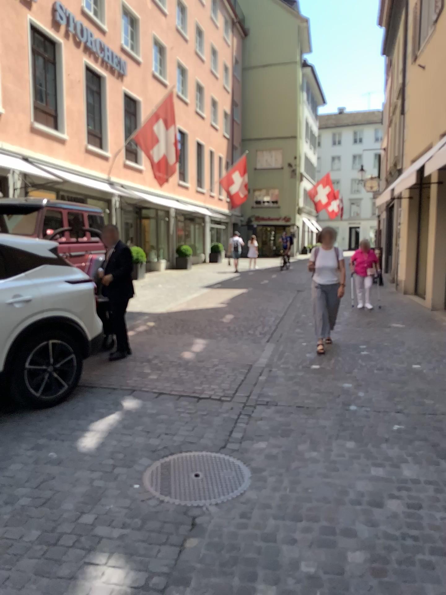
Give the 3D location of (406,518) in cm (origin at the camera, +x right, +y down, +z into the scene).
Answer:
(100, 122, 268)

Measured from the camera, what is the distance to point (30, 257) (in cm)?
461

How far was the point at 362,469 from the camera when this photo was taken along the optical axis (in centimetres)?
327

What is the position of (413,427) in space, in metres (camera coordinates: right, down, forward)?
(1.54, 1.07, 3.96)

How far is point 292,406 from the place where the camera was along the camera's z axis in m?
4.51

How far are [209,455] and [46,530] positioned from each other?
48.7 inches

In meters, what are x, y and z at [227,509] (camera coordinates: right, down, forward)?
(0.02, 1.24, 2.83)

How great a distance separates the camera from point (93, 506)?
2809 mm

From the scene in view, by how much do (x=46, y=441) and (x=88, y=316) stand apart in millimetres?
1519

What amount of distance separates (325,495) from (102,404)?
231 centimetres

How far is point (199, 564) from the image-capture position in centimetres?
234

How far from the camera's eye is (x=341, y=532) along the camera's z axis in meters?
2.57

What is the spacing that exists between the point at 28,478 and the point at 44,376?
144cm

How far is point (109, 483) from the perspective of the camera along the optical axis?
3.08 meters

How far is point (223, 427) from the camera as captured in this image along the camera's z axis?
4039mm

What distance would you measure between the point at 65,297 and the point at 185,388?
149 centimetres

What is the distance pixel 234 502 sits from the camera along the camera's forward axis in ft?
9.54
